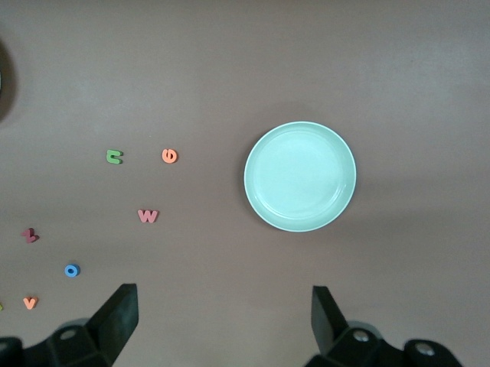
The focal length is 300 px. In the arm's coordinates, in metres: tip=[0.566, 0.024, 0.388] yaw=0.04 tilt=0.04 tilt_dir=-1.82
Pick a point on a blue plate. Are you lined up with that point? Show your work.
Blue plate: at (300, 167)
Going straight down, the gripper lands at: (241, 184)
Offset right in the picture ≈ 0.108 m
Offset up in the picture ≈ 0.030 m
Picture right, in the arm's axes = (cos(yaw), sin(yaw)) = (cos(0.04), sin(0.04)) = (0.999, 0.040)
Picture up, in the arm's axes = (-sin(yaw), cos(yaw)) = (-0.040, 0.999)
Move = offset right · picture right + offset up · picture up = 0.108 · (0.999, 0.040) + 0.030 · (-0.040, 0.999) = (0.107, 0.034) m
New position = tip + move = (0.566, 0.024) + (0.107, 0.034) = (0.673, 0.058) m
Distance to move = √(0.107² + 0.034²) = 0.112 m
Lined up (within 0.02 m)? 0.112 ≥ 0.02, so no
